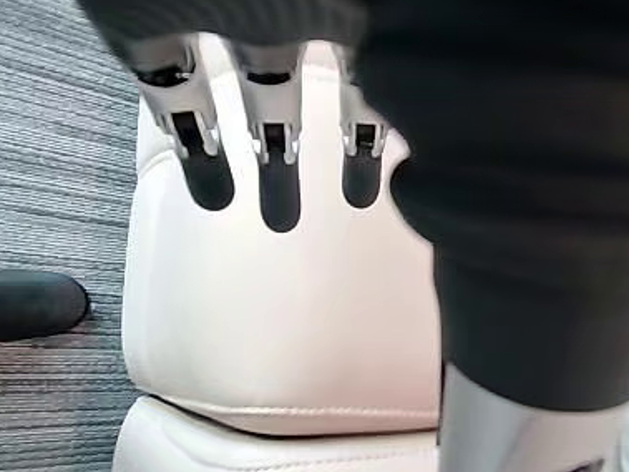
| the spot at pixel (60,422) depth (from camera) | 548 millimeters |
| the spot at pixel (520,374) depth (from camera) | 57 millimeters |
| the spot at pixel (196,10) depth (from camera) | 74 millimeters |
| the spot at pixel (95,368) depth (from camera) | 576 millimeters |
